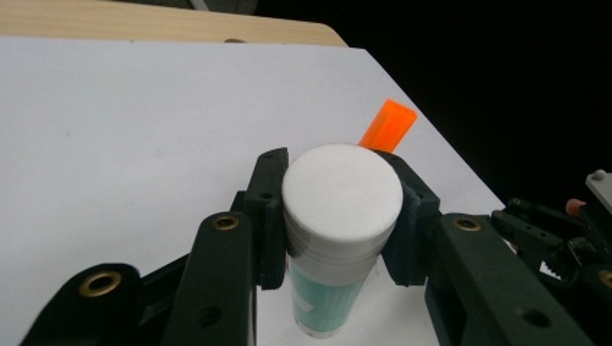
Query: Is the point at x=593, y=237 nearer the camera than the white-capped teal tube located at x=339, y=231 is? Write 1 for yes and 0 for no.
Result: 0
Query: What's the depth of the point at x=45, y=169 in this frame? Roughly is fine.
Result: about 21 cm
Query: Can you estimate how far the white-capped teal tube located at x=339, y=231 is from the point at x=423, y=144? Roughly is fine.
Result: about 42 cm
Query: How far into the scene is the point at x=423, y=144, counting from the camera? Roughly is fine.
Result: about 46 cm
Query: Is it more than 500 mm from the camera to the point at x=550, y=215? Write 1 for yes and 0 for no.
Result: 0
